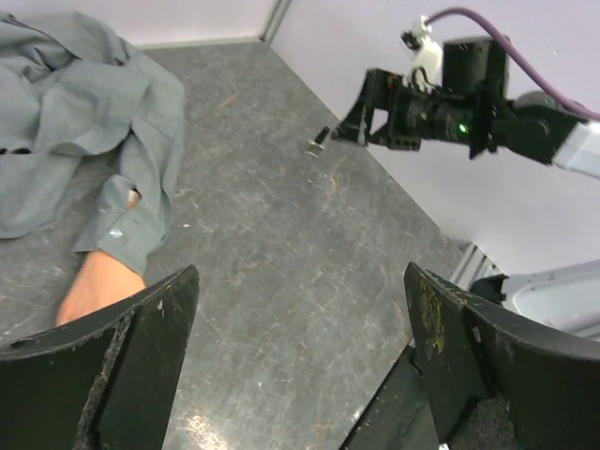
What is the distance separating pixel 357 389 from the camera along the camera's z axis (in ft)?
1.666

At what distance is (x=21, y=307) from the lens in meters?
0.370

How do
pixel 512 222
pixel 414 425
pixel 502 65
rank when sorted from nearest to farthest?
pixel 502 65, pixel 414 425, pixel 512 222

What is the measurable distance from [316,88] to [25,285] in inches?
29.06

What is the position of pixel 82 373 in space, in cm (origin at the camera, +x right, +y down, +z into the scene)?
(-4.4, 2.9, 7.2)

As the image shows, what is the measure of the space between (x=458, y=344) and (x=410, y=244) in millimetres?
671

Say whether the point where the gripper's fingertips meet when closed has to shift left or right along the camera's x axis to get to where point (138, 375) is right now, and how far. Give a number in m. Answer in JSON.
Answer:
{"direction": "left", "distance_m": 0.042}

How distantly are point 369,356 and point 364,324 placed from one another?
4.9 cm

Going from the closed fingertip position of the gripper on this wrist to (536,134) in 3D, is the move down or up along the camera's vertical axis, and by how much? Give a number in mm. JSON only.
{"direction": "up", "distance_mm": 115}

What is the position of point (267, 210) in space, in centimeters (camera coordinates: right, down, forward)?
(-6.2, -2.6, 60.6)

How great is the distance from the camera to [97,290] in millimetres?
383

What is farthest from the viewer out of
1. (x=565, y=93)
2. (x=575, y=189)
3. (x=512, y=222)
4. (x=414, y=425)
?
(x=512, y=222)

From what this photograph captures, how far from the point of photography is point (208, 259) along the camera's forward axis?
0.505 meters

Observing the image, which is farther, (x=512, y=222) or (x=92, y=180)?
(x=512, y=222)

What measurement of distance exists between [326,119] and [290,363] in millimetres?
565

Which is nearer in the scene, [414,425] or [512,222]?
[414,425]

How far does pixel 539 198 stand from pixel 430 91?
0.436 meters

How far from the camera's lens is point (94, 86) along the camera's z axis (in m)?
0.501

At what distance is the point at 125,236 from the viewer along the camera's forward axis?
1.364 feet

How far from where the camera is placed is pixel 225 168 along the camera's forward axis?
61.1cm

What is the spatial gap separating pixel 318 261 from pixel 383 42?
51.3 centimetres

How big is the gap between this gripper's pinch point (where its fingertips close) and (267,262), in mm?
405

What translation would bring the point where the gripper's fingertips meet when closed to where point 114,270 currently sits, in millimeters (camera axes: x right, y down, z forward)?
(-207, 30, 250)

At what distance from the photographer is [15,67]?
1.532 feet

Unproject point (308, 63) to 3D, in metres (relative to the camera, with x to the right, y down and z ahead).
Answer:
(0.009, -0.403, 0.906)

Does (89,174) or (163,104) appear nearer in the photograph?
(89,174)

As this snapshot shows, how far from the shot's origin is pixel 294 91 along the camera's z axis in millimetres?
846
